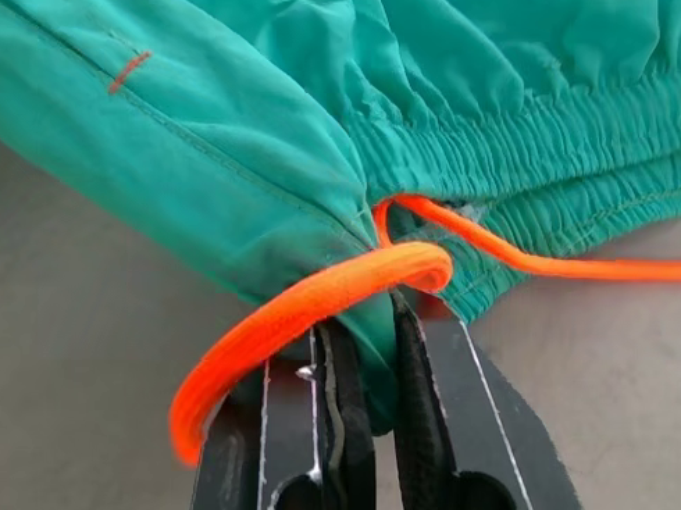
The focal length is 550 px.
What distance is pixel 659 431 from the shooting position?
148mm

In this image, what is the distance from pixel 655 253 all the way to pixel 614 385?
0.04 metres

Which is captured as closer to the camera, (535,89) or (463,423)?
(463,423)

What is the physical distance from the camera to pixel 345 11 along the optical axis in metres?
0.12

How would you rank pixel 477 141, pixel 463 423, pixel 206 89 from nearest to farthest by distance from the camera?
pixel 463 423 → pixel 206 89 → pixel 477 141

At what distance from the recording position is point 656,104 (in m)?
0.14

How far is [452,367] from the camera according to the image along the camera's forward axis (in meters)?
0.07

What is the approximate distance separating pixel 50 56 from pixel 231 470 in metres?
0.07

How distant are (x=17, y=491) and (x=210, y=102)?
13.7 centimetres

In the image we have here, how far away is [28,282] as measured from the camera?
0.18m

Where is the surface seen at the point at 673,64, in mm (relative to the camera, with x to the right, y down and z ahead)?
(81, -46, 135)

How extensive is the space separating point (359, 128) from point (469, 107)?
2.9 centimetres

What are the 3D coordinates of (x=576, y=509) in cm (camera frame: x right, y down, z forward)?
(2.5, 2.7, 5.9)

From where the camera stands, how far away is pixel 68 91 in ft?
0.28

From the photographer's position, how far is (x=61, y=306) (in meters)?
0.17

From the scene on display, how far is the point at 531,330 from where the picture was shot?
0.15m

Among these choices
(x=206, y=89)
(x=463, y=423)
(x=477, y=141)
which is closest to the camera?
(x=463, y=423)

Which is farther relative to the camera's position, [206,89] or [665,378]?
[665,378]

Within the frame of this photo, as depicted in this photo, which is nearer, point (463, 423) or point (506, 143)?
point (463, 423)

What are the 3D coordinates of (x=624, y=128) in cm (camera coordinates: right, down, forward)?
(6.9, -3.1, 13.5)

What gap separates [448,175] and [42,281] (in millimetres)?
138

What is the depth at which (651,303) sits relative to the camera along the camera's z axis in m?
0.15
